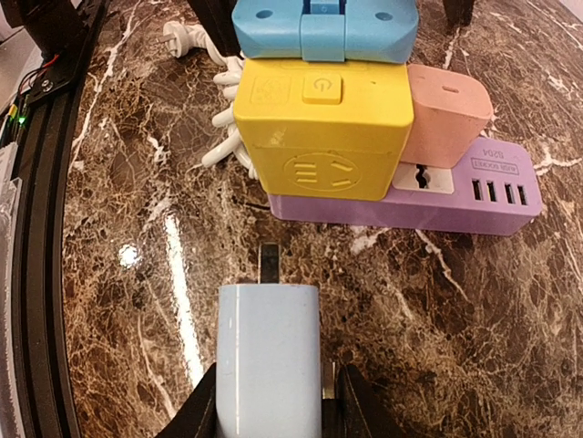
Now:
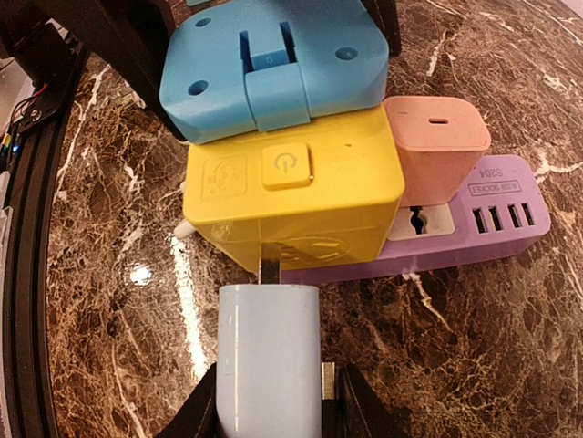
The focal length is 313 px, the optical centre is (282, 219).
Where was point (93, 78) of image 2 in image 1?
[107, 51]
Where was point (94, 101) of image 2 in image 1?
[110, 73]
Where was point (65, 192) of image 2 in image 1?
[81, 163]
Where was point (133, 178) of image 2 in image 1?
[158, 149]
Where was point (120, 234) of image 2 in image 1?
[146, 204]
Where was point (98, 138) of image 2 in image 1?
[117, 109]
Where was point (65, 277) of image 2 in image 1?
[83, 249]
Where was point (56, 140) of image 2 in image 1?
[69, 111]
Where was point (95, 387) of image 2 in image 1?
[118, 361]
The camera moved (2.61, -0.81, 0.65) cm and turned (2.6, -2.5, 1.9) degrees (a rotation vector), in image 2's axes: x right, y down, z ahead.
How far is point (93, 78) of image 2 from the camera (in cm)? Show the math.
In image 1: (107, 51)
Lens distortion: too large to triangulate
Estimated depth ≈ 27.7 cm
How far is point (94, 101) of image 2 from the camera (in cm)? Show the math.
In image 1: (110, 73)
Lens distortion: too large to triangulate
Estimated depth ≈ 25.6 cm
